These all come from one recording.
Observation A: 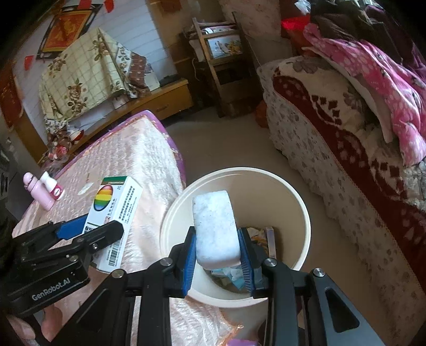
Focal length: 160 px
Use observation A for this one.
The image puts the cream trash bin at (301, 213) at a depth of 9.7 inches.
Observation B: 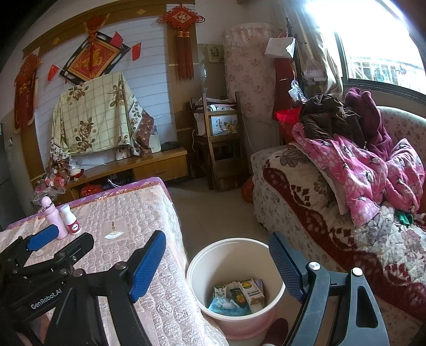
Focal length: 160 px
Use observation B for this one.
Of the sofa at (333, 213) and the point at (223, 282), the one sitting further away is the point at (223, 282).
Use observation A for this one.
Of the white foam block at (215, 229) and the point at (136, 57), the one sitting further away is the point at (136, 57).
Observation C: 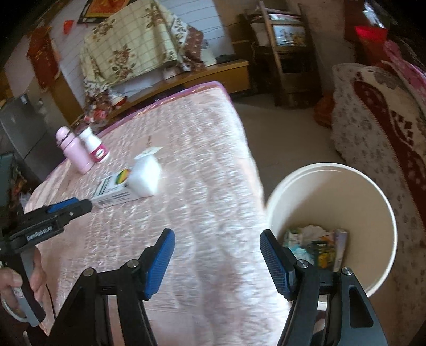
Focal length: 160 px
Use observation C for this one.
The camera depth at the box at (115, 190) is 8.8 inches.
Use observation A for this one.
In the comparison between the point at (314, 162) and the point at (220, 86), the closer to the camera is the point at (314, 162).
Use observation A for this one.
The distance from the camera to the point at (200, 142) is 45.2 inches.
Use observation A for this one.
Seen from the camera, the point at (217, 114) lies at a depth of 51.9 inches.
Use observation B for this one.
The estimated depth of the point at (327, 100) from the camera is 20.5 inches.
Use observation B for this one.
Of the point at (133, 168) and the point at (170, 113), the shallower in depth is the point at (133, 168).
